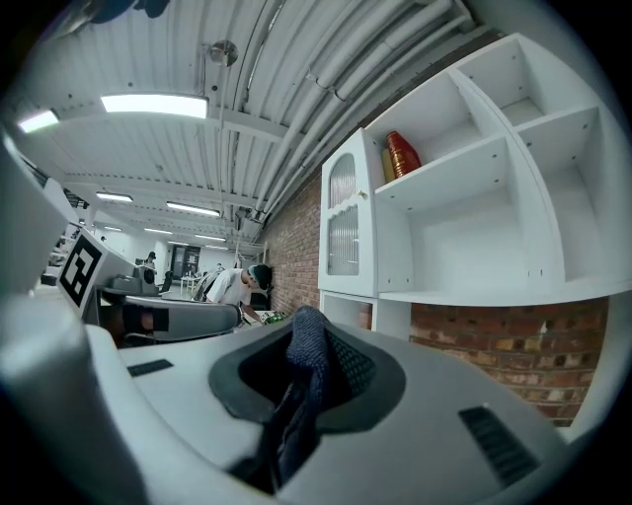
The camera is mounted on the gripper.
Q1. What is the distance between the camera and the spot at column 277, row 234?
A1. Depth: 2.54 m.

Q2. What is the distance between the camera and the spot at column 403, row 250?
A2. Depth: 0.50 m.

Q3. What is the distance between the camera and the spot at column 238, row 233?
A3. Depth: 3.56 m.

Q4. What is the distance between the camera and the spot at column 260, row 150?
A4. Depth: 1.75 m.

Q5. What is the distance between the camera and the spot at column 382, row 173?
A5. Depth: 0.51 m.

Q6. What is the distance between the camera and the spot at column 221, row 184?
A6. Depth: 2.44 m.

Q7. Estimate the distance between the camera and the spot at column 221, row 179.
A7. Approximately 2.27 m.

